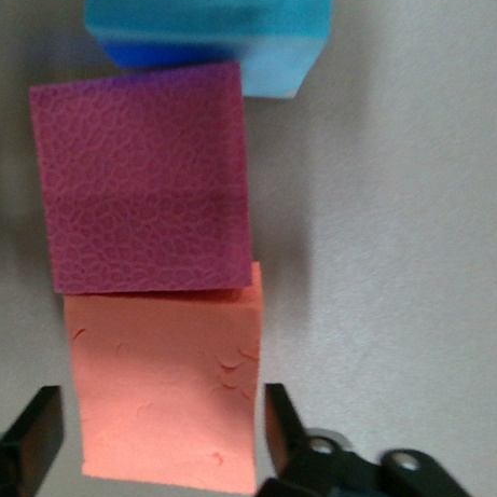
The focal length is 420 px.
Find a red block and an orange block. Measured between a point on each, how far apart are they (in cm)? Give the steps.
Red block: at (138, 181), depth ≈ 12.4 cm
Orange block: at (164, 398), depth ≈ 13.2 cm
Gap in the image plane ≈ 6.8 cm
Depth gap = 13.2 - 12.4 = 0.8 cm
Straight-line distance = √(gap in the image plane² + depth gap²) = √(6.8² + 0.8²) = 6.8 cm
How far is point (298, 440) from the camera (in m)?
0.115
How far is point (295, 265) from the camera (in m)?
0.172
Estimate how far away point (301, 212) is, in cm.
16.9
